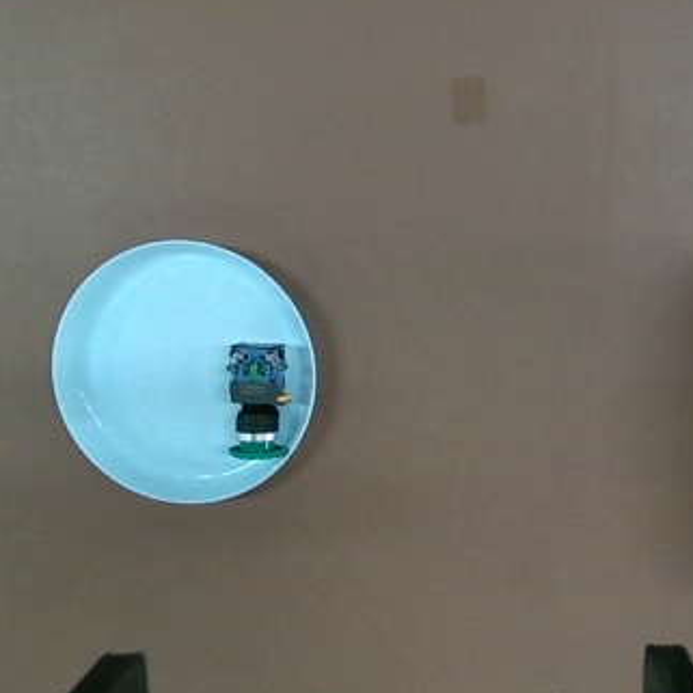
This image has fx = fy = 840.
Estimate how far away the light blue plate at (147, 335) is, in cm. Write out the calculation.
Actual size ≈ 18.3 cm
Edge pixels: (183, 242), (183, 501)
Size in pixels = 501 - 242 = 259 px
Distance from the camera = focal length × actual size / size in pixels = 840 × 18.3 / 259 = 59.4 cm
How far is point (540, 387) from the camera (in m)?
0.59
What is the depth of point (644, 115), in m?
0.56
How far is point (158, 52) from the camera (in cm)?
56.7
